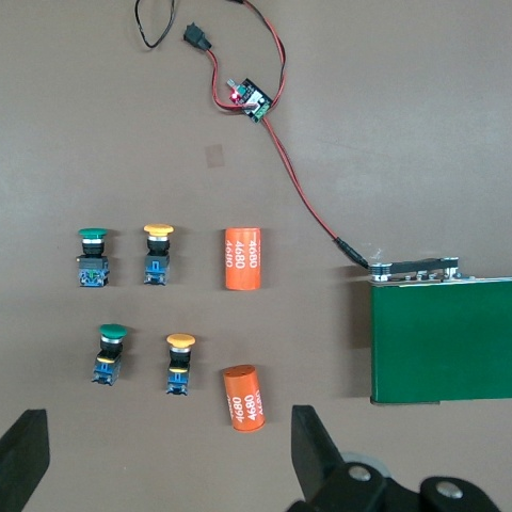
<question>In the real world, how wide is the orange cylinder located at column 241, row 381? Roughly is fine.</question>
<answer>41 mm</answer>
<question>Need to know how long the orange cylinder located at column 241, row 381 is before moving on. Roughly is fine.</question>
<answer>86 mm</answer>
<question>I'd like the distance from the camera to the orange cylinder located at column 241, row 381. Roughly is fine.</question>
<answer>545 mm</answer>
